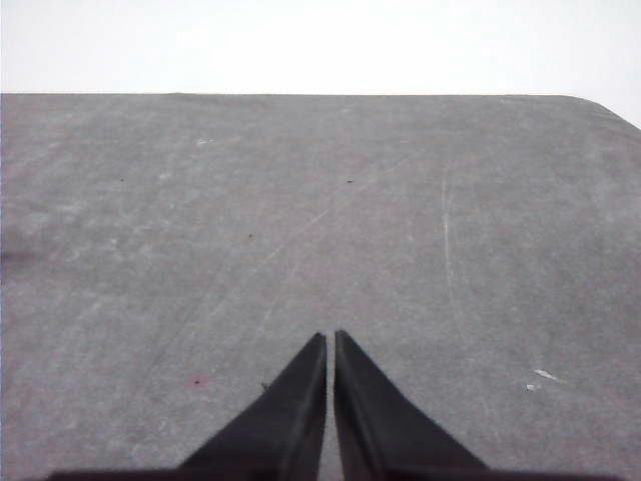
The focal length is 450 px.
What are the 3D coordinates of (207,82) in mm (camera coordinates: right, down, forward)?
(-179, -231, 673)

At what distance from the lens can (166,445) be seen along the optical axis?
0.715 feet

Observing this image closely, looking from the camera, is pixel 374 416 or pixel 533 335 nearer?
pixel 374 416

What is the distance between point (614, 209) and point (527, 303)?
174mm

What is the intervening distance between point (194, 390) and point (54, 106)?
1.823 ft

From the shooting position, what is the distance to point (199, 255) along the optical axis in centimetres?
34.5

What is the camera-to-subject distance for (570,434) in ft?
0.74

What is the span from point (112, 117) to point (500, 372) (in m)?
0.56

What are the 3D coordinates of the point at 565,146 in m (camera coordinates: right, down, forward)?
(0.272, -0.106, 0.526)

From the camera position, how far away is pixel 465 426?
22.8cm

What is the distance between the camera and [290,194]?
0.42 metres

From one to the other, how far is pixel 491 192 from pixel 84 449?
0.38m

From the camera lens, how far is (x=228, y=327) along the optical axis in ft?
0.93

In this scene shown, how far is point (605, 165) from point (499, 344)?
318mm

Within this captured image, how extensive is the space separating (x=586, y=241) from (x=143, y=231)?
0.36 meters

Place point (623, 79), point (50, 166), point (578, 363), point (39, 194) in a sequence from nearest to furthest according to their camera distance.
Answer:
point (578, 363) → point (39, 194) → point (50, 166) → point (623, 79)

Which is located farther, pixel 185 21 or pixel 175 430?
pixel 185 21

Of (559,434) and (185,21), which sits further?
(185,21)

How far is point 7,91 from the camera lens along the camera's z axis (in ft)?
2.21

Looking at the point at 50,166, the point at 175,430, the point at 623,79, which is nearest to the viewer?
the point at 175,430

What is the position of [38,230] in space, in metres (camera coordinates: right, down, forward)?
(-0.236, -0.007, 0.370)

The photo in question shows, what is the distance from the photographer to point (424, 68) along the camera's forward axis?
0.67 meters

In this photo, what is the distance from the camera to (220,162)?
1.585 feet
